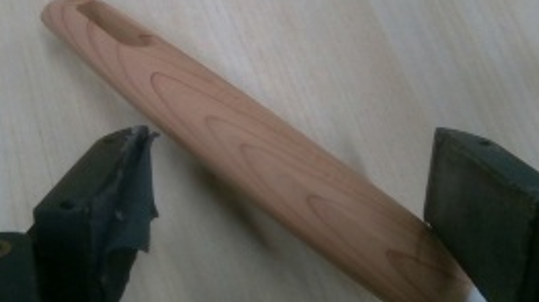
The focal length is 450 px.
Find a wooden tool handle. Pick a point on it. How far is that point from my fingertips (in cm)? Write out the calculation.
Where the fingertips would meet: pixel (283, 151), depth ≈ 11.2 cm
Wooden tool handle: pixel (311, 192), depth ≈ 9.3 cm
Forward = object depth - fingertip depth = 9.3 - 11.2 = -1.9 cm
Right of the fingertips ≈ 0.4 cm
Down from the fingertips ≈ 0.7 cm
Straight-line distance = √(forward² + right² + down²) = √((-1.9)² + 0.4² + 0.7²) = 2.1 cm
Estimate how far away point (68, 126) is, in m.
0.12
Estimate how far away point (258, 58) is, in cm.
12.9
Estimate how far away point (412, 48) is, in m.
0.14
